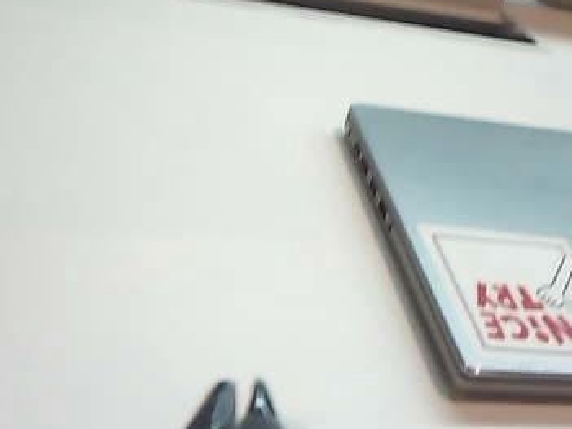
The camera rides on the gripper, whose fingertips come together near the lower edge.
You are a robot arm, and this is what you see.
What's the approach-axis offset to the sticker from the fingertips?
Approximately 20 cm.
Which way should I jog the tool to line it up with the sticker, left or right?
Right.
